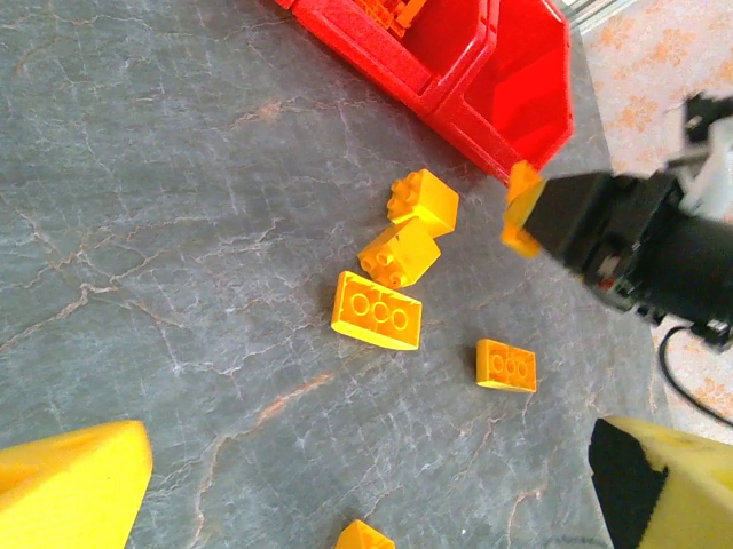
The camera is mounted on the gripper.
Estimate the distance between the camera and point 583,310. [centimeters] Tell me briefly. The depth of point 583,310 is 49cm.
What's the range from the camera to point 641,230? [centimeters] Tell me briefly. In camera coordinates, point 641,230 has a depth of 22cm.
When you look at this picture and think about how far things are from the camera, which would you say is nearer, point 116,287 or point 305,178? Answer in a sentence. Of the two, point 116,287 and point 305,178, the one nearest the camera is point 116,287.
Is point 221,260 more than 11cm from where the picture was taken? Yes
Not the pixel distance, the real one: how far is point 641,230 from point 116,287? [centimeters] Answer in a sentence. In the real scene, point 641,230 and point 116,287 are separated by 26cm, point to point.
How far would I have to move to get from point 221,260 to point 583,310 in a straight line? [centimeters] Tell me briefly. Going straight from point 221,260 to point 583,310 covers 41cm.
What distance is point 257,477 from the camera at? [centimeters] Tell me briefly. The distance between the lens and point 257,477 is 23cm.
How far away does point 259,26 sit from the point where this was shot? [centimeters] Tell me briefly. The picture puts point 259,26 at a depth of 29cm.
